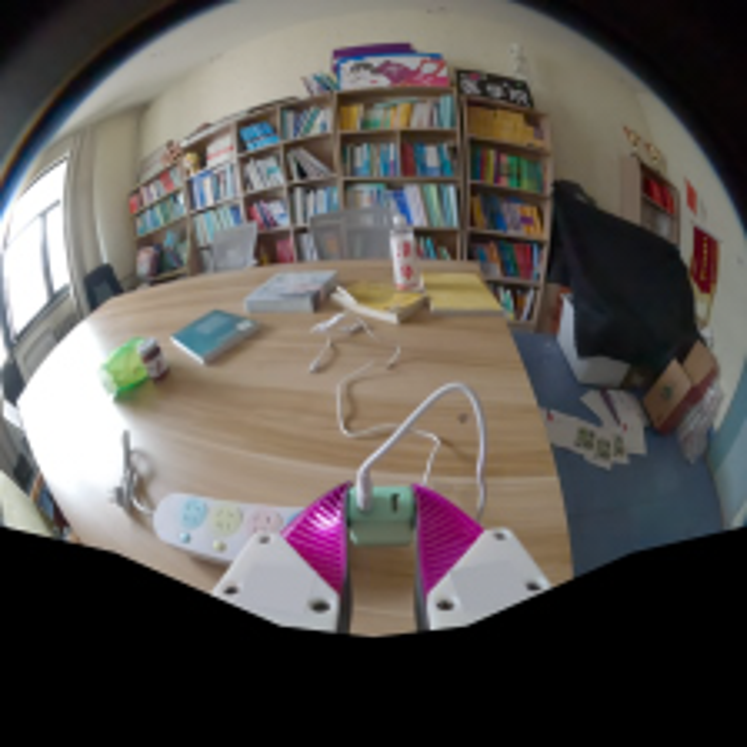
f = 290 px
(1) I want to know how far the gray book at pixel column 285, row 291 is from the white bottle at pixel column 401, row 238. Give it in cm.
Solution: Approx. 34.4cm
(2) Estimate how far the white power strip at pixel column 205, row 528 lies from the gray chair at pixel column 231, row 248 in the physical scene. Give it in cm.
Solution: Approx. 238.1cm
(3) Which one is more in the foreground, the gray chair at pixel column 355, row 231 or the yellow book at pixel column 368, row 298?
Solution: The yellow book
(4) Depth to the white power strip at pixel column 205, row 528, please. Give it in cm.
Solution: Approx. 24.7cm
